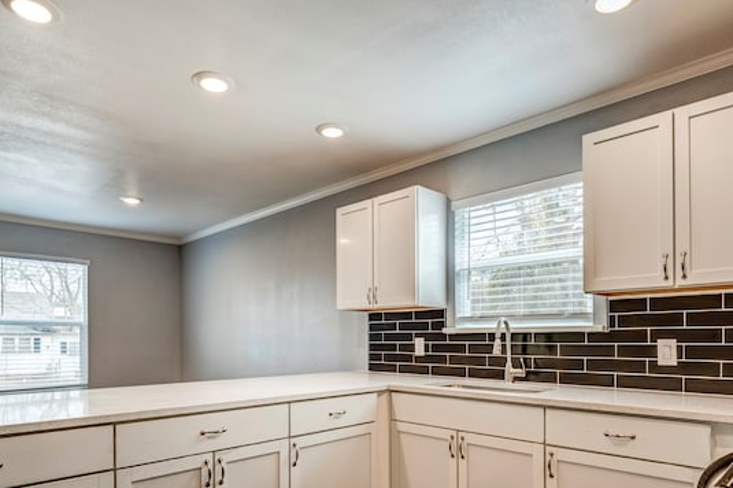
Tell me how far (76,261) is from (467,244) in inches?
171

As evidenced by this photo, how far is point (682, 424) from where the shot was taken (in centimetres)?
179

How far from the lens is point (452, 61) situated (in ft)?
7.57

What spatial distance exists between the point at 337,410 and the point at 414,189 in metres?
1.38

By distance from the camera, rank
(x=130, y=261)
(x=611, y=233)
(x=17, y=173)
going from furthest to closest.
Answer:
(x=130, y=261) → (x=17, y=173) → (x=611, y=233)

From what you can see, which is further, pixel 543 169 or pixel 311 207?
pixel 311 207

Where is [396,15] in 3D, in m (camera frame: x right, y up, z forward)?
(0.11, 0.85, 1.98)

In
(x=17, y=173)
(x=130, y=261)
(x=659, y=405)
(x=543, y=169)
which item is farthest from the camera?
(x=130, y=261)

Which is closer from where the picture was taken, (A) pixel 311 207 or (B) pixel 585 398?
(B) pixel 585 398

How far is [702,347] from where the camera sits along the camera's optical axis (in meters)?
2.22

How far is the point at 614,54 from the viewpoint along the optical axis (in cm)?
225

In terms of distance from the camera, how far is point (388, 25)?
2036 mm

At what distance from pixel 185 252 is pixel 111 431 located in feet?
15.4

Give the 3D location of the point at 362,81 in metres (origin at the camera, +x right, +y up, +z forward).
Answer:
(-0.02, 0.77, 2.50)

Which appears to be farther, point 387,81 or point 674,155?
point 387,81

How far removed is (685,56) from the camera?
2.28 meters

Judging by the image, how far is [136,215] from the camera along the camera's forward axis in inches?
205

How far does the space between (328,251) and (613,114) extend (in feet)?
7.90

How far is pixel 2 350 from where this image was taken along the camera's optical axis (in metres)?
4.97

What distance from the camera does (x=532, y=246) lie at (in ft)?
9.57

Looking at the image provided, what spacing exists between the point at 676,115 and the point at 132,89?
245 centimetres

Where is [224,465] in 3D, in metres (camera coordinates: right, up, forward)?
(-0.59, -0.91, 2.11)

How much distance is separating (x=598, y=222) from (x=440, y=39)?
3.45 feet
